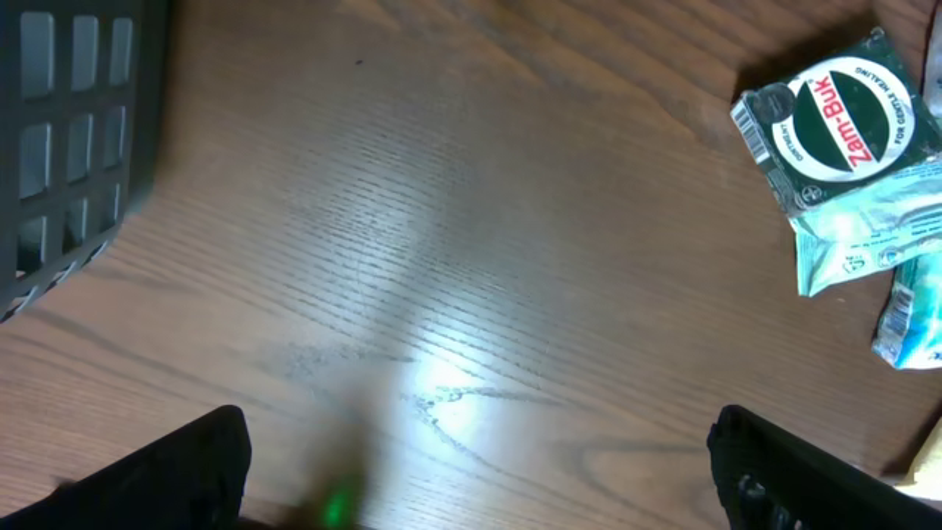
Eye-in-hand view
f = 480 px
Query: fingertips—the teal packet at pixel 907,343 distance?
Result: 29.6 cm.
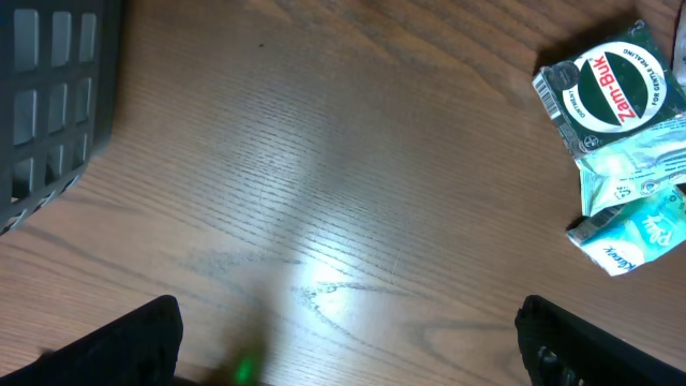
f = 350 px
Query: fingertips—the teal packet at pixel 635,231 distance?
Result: 26.5 cm.
